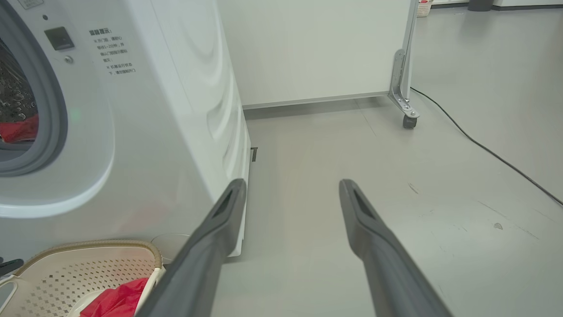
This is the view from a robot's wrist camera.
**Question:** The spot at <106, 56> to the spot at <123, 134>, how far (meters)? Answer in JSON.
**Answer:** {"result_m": 0.092}

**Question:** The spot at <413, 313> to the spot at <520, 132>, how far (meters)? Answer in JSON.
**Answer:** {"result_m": 1.030}

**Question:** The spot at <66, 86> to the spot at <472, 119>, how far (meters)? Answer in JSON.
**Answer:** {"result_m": 1.085}

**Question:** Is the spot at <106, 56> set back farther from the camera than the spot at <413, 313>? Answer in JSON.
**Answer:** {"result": true}

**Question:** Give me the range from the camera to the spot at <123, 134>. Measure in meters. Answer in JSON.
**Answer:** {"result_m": 0.286}

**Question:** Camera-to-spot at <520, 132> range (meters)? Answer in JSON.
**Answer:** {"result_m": 0.751}

